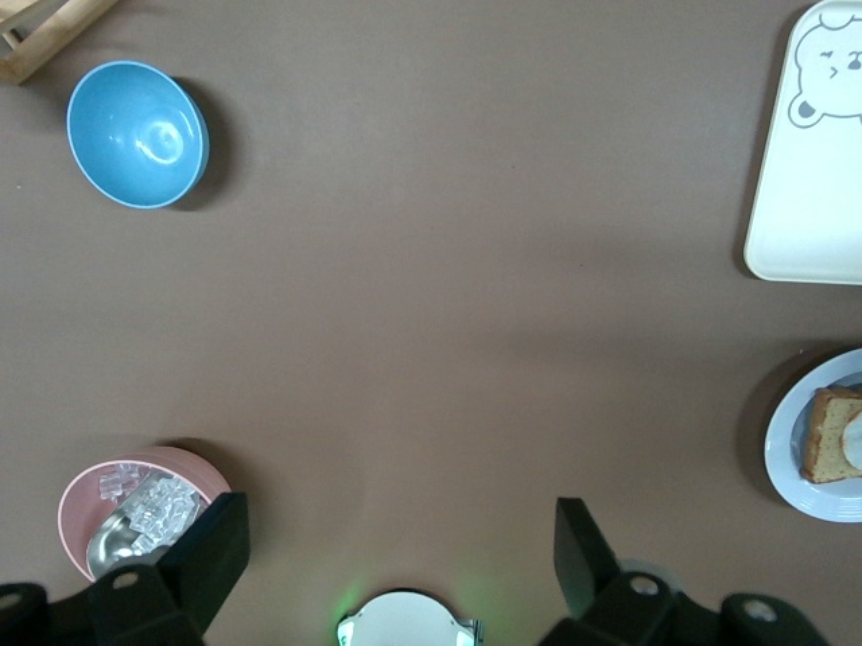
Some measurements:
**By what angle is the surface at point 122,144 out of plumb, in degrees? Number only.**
58

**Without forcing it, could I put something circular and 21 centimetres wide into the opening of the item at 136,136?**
no

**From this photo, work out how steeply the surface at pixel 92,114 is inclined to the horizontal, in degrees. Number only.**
48

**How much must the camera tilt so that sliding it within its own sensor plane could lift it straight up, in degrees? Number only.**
74

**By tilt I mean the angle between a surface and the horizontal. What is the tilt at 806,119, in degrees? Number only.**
0

